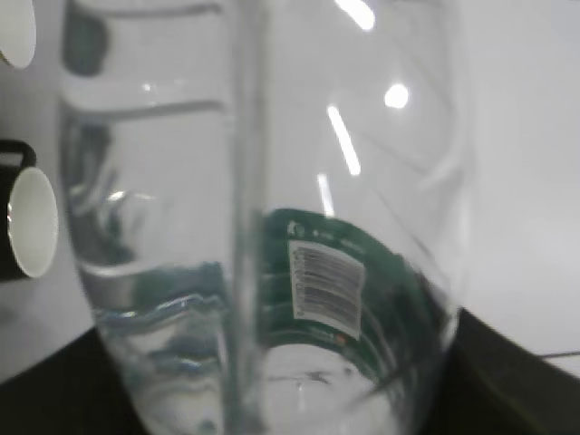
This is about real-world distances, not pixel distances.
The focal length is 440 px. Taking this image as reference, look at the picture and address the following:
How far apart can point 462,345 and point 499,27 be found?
42.2cm

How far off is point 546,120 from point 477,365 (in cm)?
40.3

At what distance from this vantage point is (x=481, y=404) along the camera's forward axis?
0.061 m

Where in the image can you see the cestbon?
[273, 227]

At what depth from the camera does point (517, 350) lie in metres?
0.077

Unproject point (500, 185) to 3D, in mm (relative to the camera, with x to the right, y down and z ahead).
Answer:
(186, -14, 399)

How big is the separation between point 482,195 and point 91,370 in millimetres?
386

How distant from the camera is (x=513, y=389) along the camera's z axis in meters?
0.063

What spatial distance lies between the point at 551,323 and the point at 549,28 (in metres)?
0.265

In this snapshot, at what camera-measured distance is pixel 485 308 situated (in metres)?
0.378

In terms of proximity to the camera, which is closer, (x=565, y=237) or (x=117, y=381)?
(x=117, y=381)

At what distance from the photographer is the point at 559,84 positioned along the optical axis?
1.339 ft

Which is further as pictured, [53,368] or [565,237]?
[565,237]

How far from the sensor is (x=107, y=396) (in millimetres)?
66

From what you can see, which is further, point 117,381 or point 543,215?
point 543,215

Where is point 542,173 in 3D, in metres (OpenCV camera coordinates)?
(0.222, -0.024, 0.398)

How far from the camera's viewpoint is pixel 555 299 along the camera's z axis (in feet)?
1.235

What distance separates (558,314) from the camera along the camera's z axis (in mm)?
374
